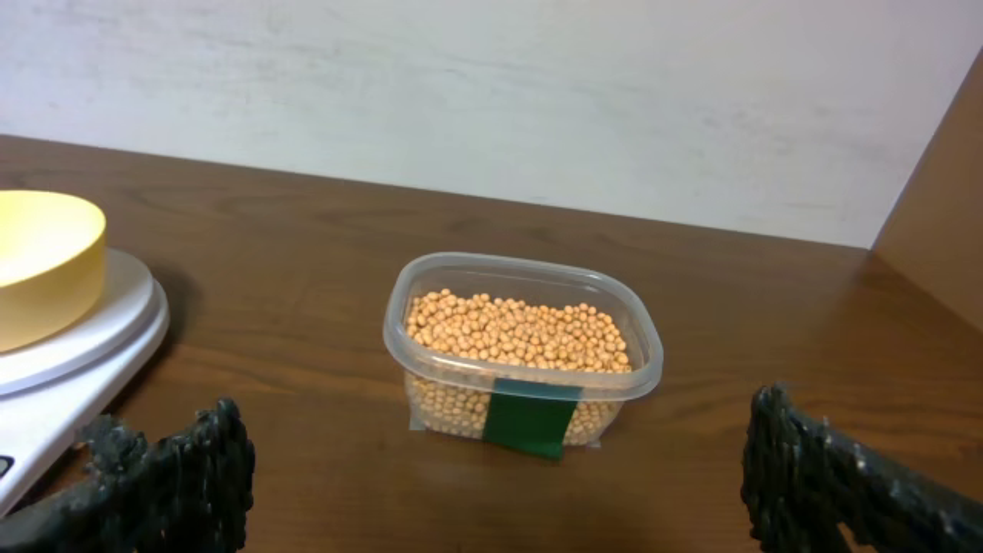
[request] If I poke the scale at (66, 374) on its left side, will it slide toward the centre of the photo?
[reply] Yes
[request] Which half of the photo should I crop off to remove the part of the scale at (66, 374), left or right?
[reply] Left
